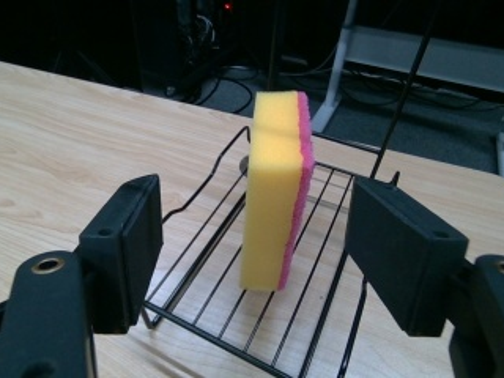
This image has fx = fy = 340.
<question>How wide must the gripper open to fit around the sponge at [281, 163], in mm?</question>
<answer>My estimate is 28 millimeters.</answer>
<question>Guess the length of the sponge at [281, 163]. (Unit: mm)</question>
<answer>around 125 millimeters</answer>
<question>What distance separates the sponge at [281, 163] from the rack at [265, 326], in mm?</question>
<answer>Roughly 141 millimeters.</answer>
